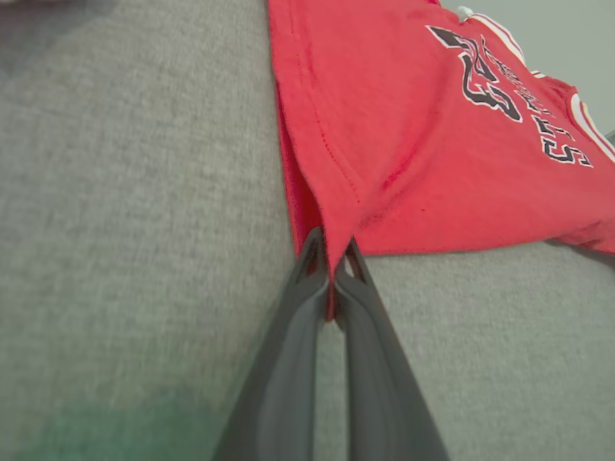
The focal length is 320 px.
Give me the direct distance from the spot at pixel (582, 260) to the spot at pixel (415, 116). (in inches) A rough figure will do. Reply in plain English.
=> From the spot at pixel (582, 260) to the spot at pixel (415, 116) it is 6 in.
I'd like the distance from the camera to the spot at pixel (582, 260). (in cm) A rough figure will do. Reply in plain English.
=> From the lens, the spot at pixel (582, 260) is about 19 cm away.
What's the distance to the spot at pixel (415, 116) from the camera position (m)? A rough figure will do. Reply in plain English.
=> From where the picture was taken, the spot at pixel (415, 116) is about 0.16 m away.
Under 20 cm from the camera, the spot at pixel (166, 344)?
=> Yes
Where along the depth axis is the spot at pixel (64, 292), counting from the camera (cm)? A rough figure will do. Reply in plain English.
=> Relative to the camera, the spot at pixel (64, 292) sits at a depth of 7 cm.
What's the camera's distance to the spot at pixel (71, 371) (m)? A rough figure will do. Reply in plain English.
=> Measured from the camera, the spot at pixel (71, 371) is 0.07 m away.
